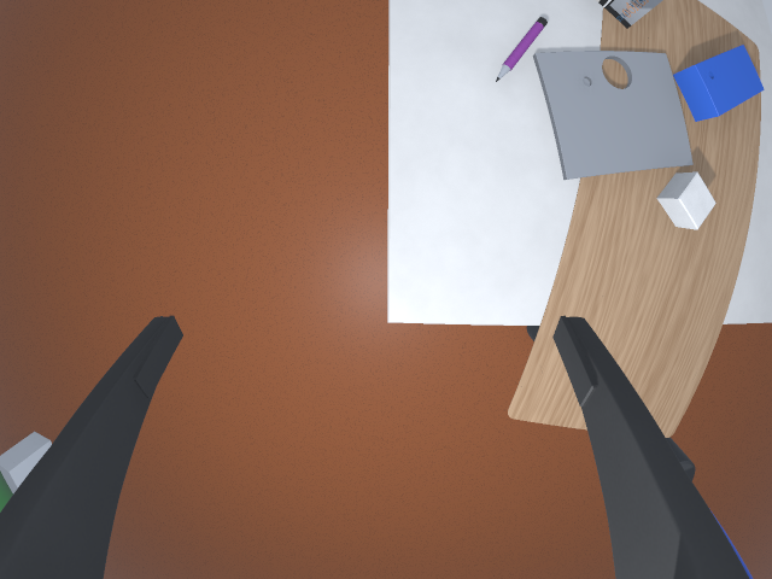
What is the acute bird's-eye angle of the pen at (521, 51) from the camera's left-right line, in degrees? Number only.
55

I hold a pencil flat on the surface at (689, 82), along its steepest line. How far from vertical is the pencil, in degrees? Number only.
0

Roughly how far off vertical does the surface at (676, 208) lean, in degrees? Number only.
1

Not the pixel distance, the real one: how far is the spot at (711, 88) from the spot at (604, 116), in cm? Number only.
13.6

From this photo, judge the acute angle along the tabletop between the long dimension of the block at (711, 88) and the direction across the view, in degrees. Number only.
30

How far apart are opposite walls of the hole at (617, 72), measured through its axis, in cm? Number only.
3.6

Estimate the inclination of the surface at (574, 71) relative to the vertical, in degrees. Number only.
90

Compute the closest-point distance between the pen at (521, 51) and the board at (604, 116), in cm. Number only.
0.8

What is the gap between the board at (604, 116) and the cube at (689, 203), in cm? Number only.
0.7

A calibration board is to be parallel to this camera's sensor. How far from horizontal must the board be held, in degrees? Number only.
14

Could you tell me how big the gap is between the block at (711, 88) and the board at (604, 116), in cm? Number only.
0.8

